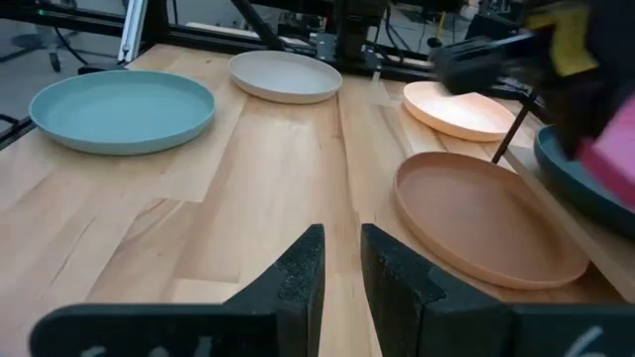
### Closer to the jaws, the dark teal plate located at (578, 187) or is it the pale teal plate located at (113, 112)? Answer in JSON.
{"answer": "dark teal plate"}

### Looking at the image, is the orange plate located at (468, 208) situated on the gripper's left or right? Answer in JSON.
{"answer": "right"}

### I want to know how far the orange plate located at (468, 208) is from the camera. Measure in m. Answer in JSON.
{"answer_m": 0.341}

